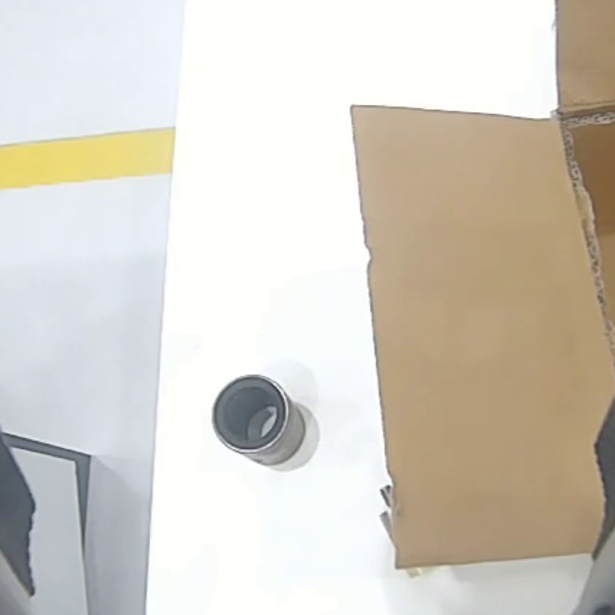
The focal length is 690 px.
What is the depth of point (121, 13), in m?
1.45
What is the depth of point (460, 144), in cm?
36.0
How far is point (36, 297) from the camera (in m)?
1.25
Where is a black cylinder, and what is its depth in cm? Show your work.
Pixel: (258, 419)
Endpoints: (234, 450), (287, 393)
Size in pixels = sqrt((287 - 234)^2 + (450 - 393)^2) = 78 px
Actual size ≈ 4.9 cm
Depth = focal length * actual size / size in pixels = 690 * 4.9 / 78 = 43.3 cm
